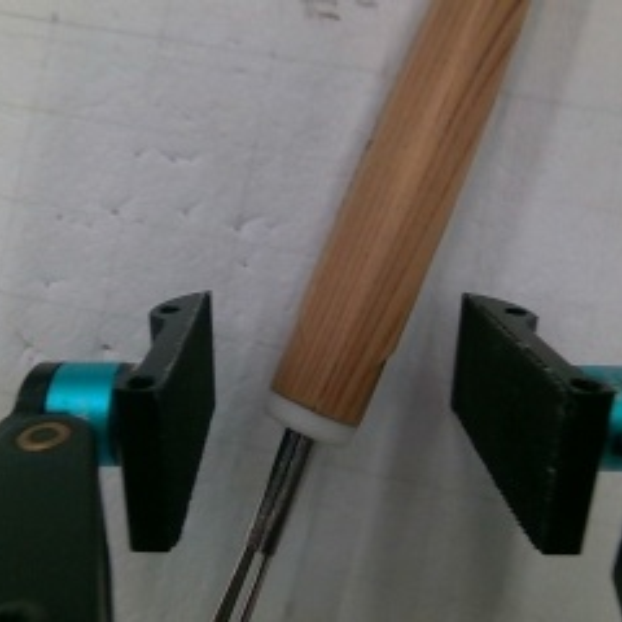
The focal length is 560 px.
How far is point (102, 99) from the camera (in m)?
0.116
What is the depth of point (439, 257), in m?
0.111
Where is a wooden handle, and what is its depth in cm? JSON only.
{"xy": [410, 174], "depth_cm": 9.2}
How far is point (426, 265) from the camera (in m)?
0.094
